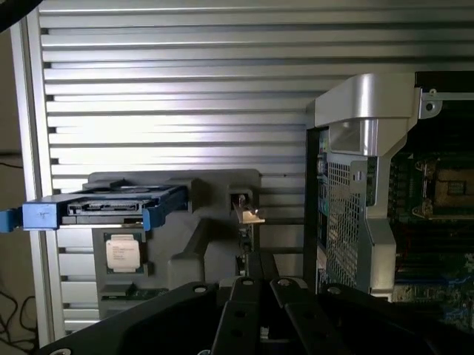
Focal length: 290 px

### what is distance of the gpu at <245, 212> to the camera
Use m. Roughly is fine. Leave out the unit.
0.25

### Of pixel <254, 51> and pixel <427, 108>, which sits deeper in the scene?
pixel <254, 51>

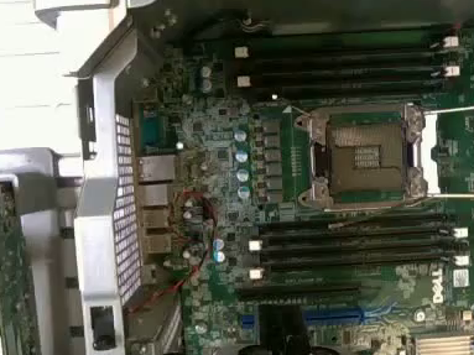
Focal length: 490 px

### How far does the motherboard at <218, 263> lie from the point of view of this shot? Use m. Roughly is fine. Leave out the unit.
0.36

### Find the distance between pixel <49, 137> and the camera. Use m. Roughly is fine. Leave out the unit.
0.38

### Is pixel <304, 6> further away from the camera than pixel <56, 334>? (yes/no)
no

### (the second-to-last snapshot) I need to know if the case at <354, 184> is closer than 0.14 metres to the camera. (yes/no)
no

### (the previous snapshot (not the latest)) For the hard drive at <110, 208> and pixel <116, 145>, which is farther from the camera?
pixel <116, 145>

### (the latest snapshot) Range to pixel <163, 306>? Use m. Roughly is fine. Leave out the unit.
0.31

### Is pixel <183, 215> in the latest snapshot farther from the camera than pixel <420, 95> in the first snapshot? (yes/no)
yes

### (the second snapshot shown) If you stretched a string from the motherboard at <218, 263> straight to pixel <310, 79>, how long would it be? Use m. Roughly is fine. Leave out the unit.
0.15

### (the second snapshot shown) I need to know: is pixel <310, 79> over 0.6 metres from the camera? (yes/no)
no

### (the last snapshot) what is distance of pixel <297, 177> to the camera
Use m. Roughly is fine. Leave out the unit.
0.36

